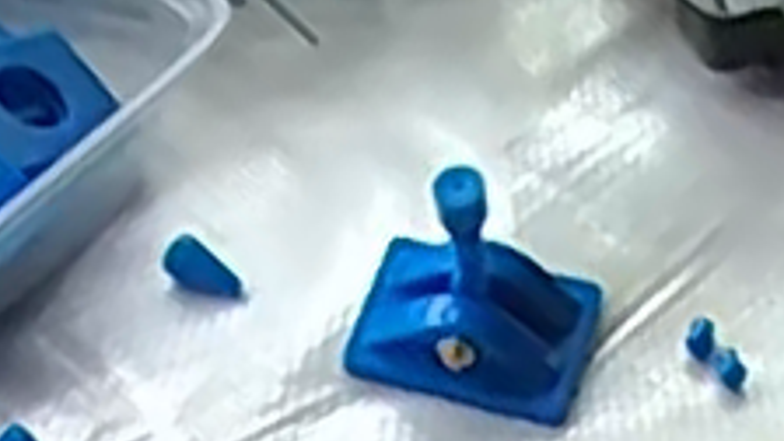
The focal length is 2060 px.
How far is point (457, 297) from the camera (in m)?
0.371
